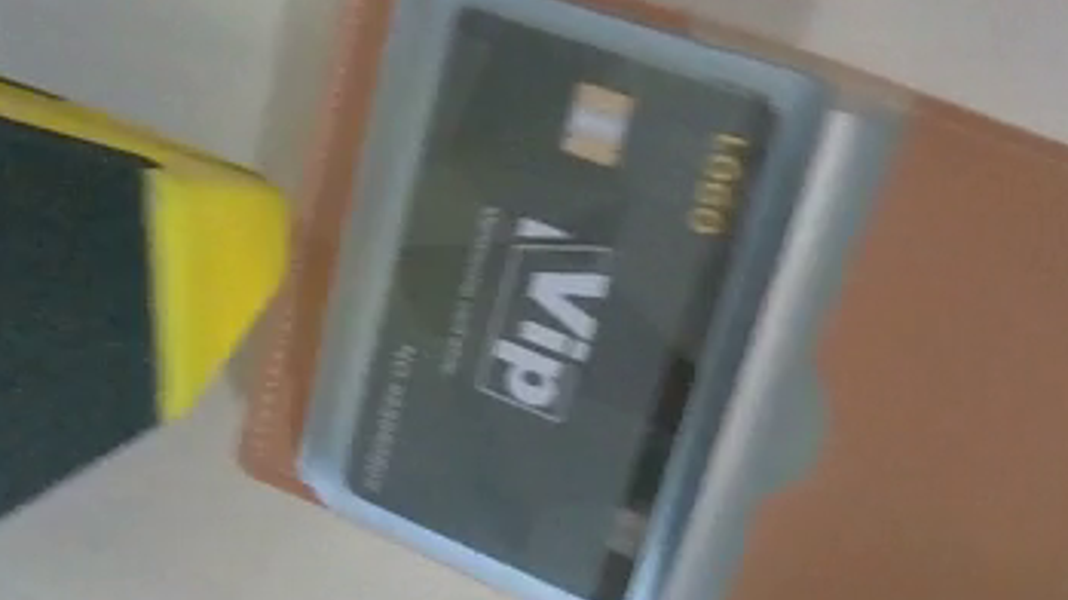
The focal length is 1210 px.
Planning a pinch grasp: is the black credit card narrower than the 80 millimeters finger gap? Write 1 for yes and 0 for no.
Answer:
1
Find the distance between the black credit card and the camera. Report lengths in millimetres. Tell me briefly.
Answer:
184 millimeters, roughly.
